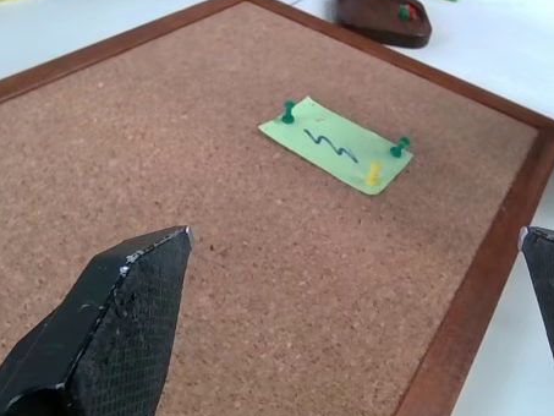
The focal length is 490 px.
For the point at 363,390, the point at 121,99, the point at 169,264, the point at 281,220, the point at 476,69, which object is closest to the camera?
the point at 169,264

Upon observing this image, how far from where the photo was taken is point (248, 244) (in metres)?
0.227

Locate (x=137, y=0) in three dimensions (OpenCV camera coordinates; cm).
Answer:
(-11.6, -17.3, 40.7)

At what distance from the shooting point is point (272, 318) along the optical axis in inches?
7.92

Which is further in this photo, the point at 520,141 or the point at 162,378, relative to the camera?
the point at 520,141

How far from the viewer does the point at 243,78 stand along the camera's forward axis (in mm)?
326

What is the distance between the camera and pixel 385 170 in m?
0.274

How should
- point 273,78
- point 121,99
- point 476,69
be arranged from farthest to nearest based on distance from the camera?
point 476,69
point 273,78
point 121,99

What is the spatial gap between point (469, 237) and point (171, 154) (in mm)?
163

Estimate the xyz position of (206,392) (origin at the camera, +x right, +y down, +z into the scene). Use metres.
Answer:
(-0.026, 0.067, 0.178)

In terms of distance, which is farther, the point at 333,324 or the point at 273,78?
the point at 273,78

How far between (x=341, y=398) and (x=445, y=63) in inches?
12.28

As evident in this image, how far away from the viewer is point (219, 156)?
0.879 ft

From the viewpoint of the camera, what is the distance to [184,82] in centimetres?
31.4

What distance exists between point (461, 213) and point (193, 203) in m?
0.142

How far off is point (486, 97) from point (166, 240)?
317 mm

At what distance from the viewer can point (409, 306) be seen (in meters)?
0.212

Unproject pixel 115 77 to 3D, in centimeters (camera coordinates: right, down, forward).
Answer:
(-10.1, -8.2, 30.9)

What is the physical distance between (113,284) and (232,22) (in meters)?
0.347

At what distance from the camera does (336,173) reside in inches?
10.53

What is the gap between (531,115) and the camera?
1.090ft

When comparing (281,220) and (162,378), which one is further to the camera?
(281,220)

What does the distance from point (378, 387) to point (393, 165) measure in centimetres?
13.6
